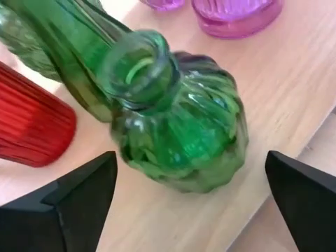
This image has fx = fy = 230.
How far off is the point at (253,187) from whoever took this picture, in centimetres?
15.8 cm
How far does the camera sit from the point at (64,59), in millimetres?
146 mm
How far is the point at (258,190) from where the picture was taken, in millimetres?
156 mm
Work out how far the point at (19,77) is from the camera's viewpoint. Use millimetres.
187 mm
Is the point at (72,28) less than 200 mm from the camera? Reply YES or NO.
YES
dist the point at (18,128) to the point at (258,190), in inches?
7.6 in
